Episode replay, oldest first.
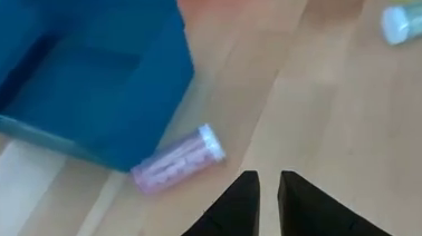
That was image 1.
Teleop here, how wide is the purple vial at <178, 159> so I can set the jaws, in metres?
0.025 m

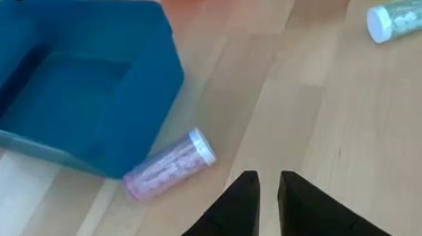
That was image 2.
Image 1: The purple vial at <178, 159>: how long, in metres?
0.063 m

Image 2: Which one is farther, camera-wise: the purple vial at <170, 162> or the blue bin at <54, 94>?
The blue bin

